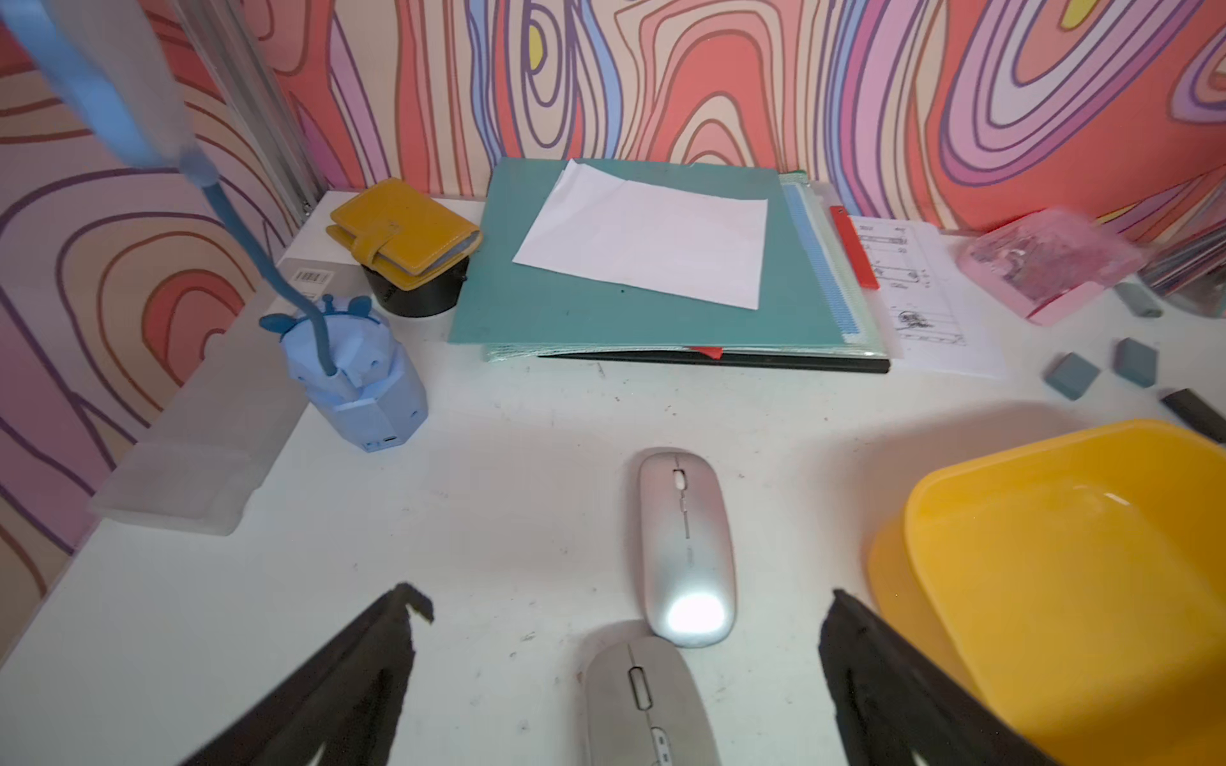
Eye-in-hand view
narrower than 40 millimetres, the silver mouse at (687, 545)?
no
I want to know how far the grey mouse at (640, 702) is from the camera. Measure in millimetres. Write numbers in words.
two hundred seven millimetres
Which is the more distant of the silver mouse at (687, 545) and the white table at (529, 465)?
the white table
